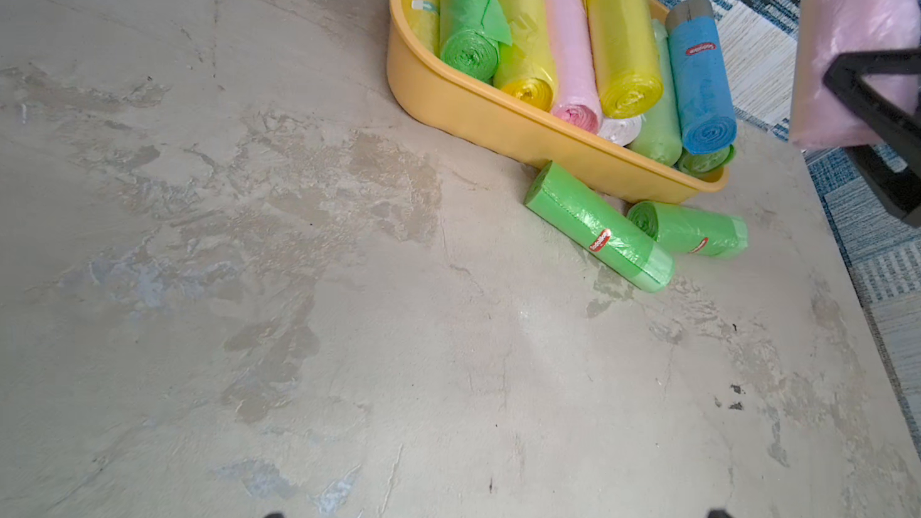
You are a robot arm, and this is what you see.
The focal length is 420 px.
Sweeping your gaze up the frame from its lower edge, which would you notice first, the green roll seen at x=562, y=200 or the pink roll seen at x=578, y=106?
the green roll

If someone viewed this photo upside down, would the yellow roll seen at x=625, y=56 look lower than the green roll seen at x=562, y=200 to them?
yes

